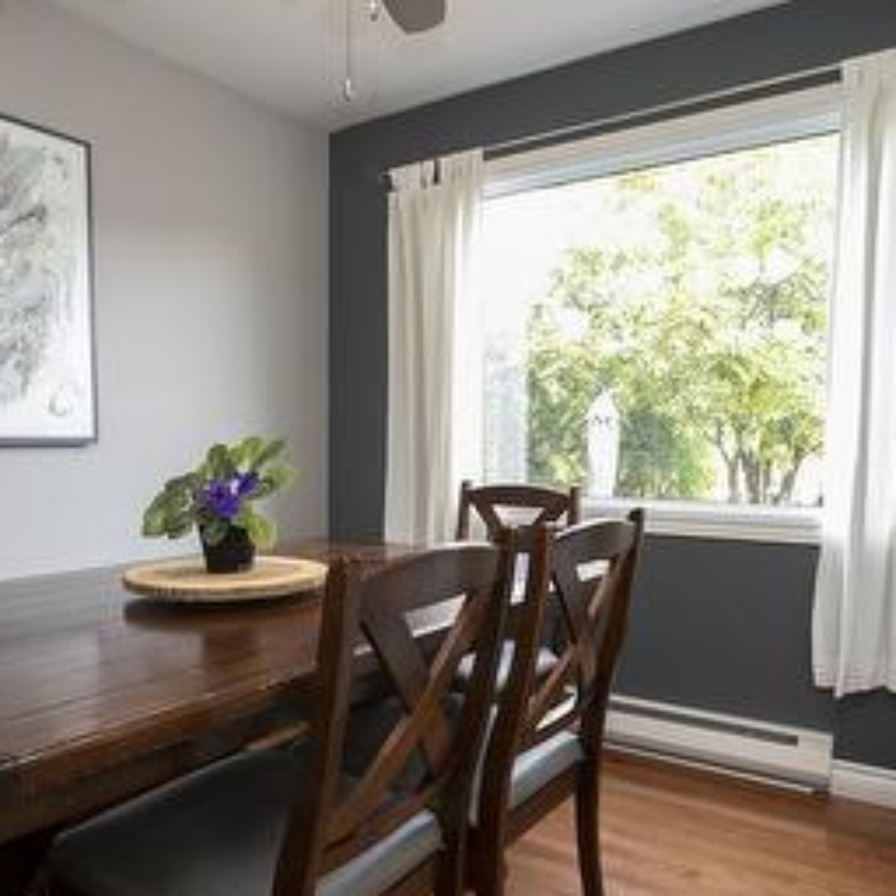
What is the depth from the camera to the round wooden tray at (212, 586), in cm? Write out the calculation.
Opposite edges: (123, 586), (326, 576)
Real size across the line of sight ≈ 39.2 cm
Apparent size = √((326 − 123)² + (586 − 576)²) = 203 px
Focal length ≈ 800 px
Depth = focal length × real size ÷ apparent size = 800 × 39.2 ÷ 203 = 154.5 cm
